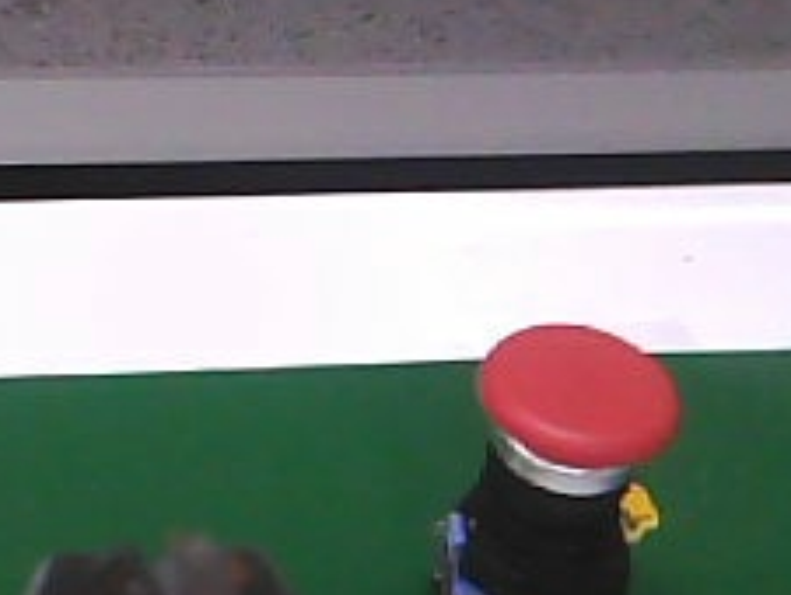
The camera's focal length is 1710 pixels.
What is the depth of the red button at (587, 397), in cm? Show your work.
True size ~ 3.8 cm
Endpoints: (481, 397), (677, 397)
Size in pixels = 677 - 481 = 196 px
Distance = focal length * true size / size in pixels = 1710 * 3.8 / 196 = 33.2 cm
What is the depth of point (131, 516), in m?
0.400
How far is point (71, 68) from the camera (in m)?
0.565
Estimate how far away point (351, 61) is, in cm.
57.3
